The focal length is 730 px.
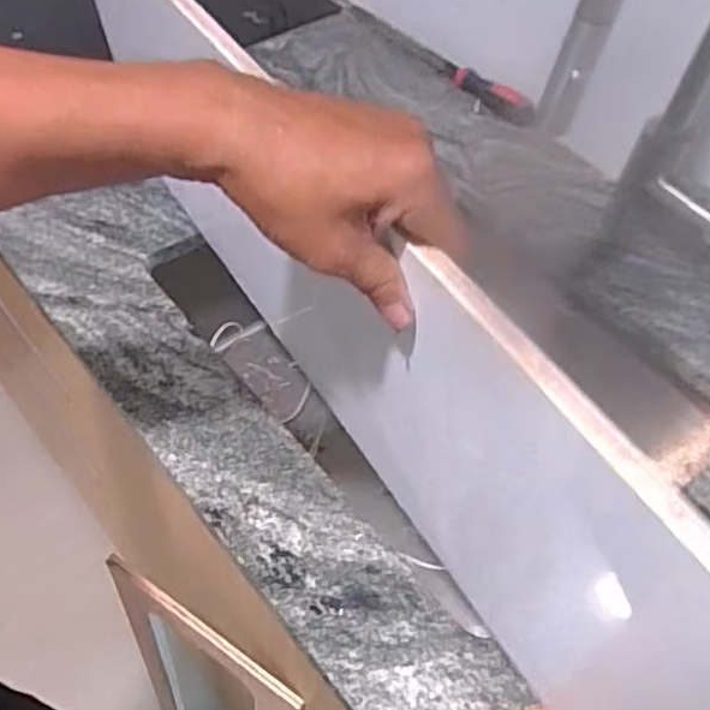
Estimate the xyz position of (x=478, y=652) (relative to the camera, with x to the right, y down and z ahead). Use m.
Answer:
(0.086, 0.211, 0.501)

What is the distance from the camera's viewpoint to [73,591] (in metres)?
1.42

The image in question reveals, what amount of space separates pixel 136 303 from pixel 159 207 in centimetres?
13.0

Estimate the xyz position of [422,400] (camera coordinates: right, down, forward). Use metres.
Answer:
(0.051, 0.040, 0.598)

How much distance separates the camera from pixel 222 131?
320 millimetres

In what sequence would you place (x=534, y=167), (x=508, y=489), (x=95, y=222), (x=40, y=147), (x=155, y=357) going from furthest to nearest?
(x=534, y=167)
(x=95, y=222)
(x=155, y=357)
(x=508, y=489)
(x=40, y=147)

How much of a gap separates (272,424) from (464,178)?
38.4 centimetres

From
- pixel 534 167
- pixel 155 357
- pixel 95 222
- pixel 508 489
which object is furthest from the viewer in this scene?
pixel 534 167

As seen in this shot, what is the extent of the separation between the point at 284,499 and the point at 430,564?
281 millimetres

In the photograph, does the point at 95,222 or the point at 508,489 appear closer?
the point at 508,489

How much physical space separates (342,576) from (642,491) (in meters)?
0.30

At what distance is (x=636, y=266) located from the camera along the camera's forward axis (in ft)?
2.54

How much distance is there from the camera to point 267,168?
324 mm

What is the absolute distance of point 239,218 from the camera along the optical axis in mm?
763

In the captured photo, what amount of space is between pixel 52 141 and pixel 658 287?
23.88 inches

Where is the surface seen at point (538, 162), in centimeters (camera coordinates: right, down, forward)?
(19.3, -20.1, 86.8)

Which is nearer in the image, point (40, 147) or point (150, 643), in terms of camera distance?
point (40, 147)

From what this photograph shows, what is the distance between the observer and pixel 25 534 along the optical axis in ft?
4.86

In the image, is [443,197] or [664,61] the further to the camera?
[664,61]

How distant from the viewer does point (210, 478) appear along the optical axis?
1.863ft

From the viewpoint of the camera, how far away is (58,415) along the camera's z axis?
62.70 inches

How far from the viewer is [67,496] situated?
1530 mm

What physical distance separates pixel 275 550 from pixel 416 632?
0.391ft
